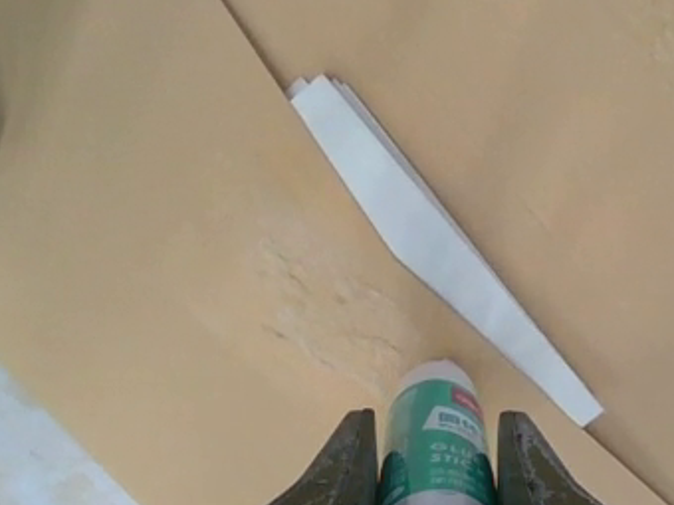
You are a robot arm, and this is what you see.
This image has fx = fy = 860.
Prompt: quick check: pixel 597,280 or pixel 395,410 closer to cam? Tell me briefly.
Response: From the camera's viewpoint, the closer of pixel 597,280 and pixel 395,410 is pixel 395,410.

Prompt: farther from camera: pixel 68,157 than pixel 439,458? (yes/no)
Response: Yes.

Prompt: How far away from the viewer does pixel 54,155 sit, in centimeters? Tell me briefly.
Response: The camera sees pixel 54,155 at a depth of 19.3 cm.

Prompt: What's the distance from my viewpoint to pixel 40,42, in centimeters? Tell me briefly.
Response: Pixel 40,42 sits 19.1 cm from the camera.

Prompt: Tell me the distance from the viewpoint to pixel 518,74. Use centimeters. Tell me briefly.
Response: In this image, the depth of pixel 518,74 is roughly 18.3 cm.

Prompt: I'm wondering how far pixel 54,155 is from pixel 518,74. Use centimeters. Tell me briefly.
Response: The Euclidean distance from pixel 518,74 to pixel 54,155 measures 10.0 cm.

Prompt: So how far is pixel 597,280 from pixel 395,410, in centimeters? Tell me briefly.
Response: From pixel 597,280 to pixel 395,410 it is 5.9 cm.

